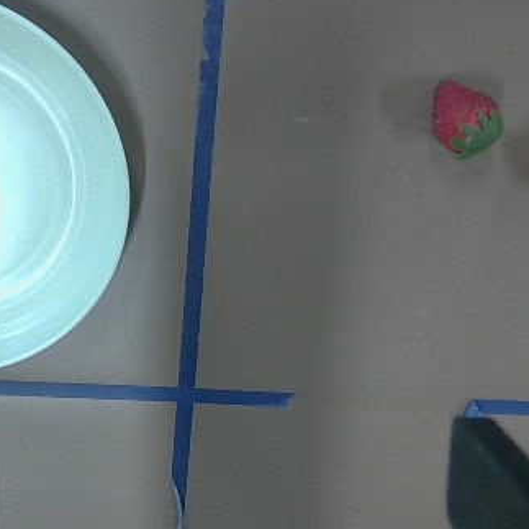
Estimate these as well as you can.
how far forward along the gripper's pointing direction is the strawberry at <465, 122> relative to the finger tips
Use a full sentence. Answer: Measured along the approach axis, the fingertips are short of the strawberry at <465, 122> by 22.5 cm.
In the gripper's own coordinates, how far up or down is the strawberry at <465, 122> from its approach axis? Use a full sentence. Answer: The TCP, moving up or down in the gripper frame to center on the strawberry at <465, 122>, needs to go 5.6 cm up.
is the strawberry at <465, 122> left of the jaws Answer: No.
